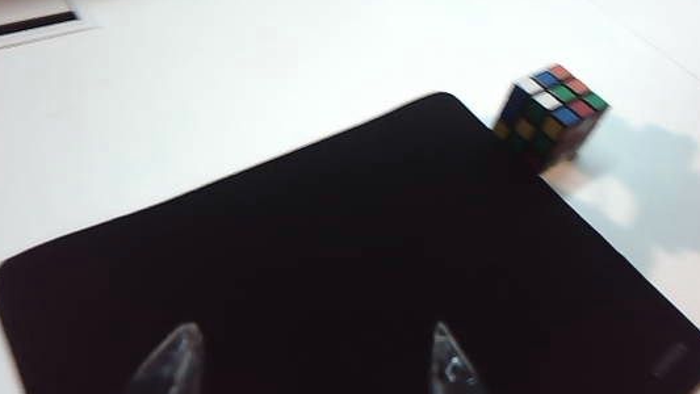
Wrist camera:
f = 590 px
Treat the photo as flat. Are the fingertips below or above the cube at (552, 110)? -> Below.
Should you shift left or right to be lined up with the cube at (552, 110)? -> right
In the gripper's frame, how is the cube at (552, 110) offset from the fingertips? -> Right by 143mm, down by 141mm, forward by 336mm.
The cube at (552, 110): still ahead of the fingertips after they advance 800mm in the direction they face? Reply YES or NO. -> NO.
